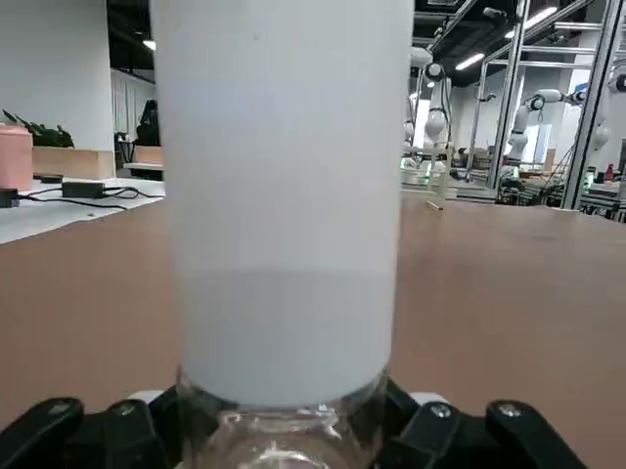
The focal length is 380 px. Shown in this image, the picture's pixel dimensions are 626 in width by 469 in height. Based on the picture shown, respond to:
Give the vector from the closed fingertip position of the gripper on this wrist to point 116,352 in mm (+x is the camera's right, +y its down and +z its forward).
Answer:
(-123, 24, 94)

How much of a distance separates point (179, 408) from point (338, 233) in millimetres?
67

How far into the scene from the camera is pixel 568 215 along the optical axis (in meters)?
1.10

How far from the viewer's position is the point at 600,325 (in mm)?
345

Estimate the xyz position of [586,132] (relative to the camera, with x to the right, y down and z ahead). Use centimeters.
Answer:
(92.5, -36.7, 128.0)

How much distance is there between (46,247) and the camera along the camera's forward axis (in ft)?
1.54

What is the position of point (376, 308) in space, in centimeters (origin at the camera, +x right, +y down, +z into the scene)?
(1.5, 1.7, 9.6)

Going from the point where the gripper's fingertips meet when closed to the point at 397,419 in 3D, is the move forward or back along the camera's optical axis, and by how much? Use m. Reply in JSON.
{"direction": "back", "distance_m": 0.059}

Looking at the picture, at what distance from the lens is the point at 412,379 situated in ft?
0.79

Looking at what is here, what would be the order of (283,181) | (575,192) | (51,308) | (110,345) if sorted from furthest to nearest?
(575,192) → (51,308) → (110,345) → (283,181)

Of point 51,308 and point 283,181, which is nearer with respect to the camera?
point 283,181

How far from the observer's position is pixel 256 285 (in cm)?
8.5

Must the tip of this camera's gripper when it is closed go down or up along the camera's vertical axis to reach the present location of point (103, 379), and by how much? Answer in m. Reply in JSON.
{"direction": "down", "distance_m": 0.032}

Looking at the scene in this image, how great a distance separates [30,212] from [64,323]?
531 millimetres

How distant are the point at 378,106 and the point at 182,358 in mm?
81

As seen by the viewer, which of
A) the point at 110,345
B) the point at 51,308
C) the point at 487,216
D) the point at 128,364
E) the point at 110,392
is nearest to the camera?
the point at 110,392

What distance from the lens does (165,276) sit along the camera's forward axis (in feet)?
1.30

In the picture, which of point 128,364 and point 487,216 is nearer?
point 128,364

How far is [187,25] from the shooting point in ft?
0.24

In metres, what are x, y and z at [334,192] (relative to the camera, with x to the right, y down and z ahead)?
(0.004, -0.010, 0.081)

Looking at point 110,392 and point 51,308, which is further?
point 51,308

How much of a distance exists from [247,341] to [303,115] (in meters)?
0.05

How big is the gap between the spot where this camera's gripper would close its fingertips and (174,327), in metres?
0.17

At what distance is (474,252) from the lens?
0.58 meters

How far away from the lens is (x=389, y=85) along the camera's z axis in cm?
8.2

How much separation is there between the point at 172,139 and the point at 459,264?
492mm

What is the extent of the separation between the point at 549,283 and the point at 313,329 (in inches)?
18.30
